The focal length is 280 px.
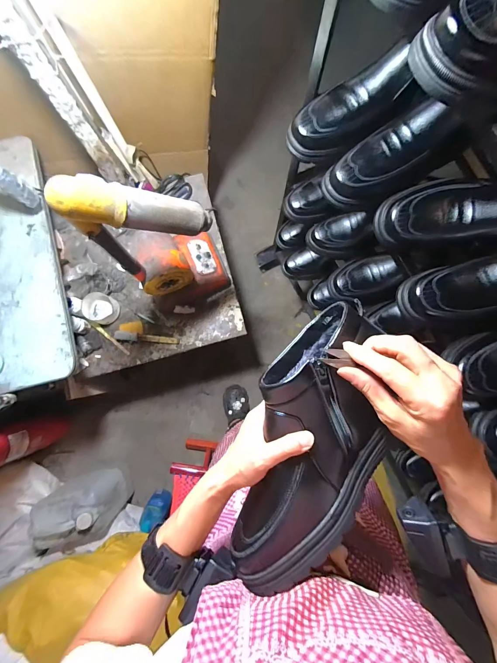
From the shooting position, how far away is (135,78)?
68.0 cm

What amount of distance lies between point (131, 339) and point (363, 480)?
753 mm

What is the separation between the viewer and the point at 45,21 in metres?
0.498

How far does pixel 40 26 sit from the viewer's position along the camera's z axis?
0.494 meters

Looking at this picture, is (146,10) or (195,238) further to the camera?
(195,238)

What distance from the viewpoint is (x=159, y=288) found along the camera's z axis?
73.7 centimetres

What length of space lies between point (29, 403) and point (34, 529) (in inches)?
17.79

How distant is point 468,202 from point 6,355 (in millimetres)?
978

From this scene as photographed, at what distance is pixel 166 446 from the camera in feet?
4.069

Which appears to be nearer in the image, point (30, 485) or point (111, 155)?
point (111, 155)

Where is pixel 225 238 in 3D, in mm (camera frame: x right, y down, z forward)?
(-113, -449, 1353)

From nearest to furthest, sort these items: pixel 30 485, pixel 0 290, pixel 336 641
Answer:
pixel 336 641
pixel 0 290
pixel 30 485

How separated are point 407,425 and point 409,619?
0.148 m

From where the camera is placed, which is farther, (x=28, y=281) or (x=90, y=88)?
(x=28, y=281)

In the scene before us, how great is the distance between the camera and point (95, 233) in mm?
457

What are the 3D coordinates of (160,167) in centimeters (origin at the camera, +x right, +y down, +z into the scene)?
(-30.0, -55.7, 94.7)

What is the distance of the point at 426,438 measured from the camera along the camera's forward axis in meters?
0.219

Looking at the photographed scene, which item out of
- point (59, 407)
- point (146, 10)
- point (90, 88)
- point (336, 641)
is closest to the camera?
point (336, 641)

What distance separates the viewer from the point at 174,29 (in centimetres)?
58.6

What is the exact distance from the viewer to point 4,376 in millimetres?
676

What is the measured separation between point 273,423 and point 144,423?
1118mm

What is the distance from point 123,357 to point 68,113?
62.0 centimetres

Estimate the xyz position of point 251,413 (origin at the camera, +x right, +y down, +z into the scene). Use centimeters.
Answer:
(0.3, 9.2, 31.3)
